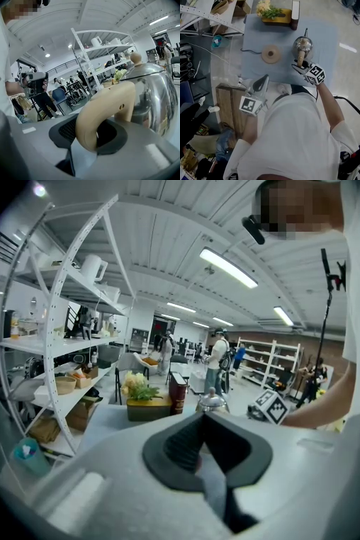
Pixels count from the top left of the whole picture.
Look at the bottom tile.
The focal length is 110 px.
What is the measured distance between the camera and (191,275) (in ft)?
7.843

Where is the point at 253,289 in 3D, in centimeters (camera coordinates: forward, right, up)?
(198.7, 179.1, 182.2)

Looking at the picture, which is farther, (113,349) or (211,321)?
(211,321)

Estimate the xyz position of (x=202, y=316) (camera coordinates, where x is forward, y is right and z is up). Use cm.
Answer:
(457.3, 97.1, 199.7)

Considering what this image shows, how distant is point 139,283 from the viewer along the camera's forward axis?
3332 millimetres

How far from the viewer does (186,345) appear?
461.3 cm

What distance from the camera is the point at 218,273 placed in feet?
6.317

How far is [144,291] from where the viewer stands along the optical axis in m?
3.987

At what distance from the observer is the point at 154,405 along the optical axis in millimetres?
487

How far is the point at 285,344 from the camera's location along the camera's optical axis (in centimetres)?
288.5

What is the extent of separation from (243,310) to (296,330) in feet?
7.013

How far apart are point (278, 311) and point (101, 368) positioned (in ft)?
12.210

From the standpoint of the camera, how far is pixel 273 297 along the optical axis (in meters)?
1.892

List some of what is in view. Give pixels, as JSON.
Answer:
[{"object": "kettle", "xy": [211, 402]}]

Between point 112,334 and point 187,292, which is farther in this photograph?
point 187,292

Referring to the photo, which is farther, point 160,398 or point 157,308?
point 157,308

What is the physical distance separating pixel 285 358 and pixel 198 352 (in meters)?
3.481

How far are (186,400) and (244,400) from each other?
1622 mm
